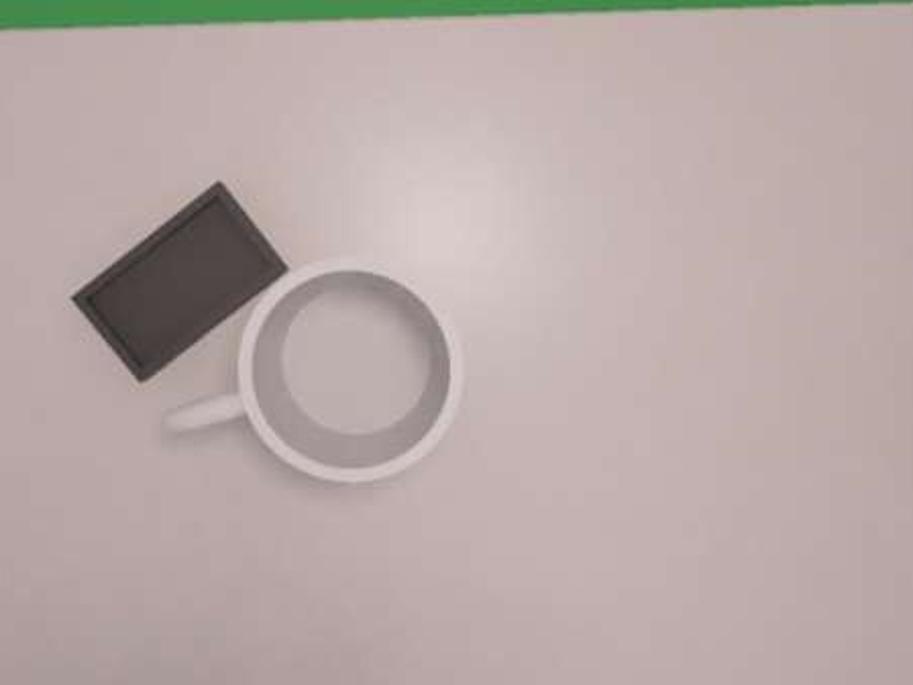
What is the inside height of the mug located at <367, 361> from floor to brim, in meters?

approx. 0.066 metres

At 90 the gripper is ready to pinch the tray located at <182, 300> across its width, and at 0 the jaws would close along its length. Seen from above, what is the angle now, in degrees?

approx. 36°

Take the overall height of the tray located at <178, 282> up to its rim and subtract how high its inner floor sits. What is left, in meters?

approx. 0.008 metres

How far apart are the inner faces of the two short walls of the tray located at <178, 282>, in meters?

approx. 0.074 metres

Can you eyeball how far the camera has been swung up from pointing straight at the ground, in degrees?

approx. 5°

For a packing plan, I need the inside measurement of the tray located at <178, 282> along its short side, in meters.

approx. 0.038 metres

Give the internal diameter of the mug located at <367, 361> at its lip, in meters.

approx. 0.077 metres

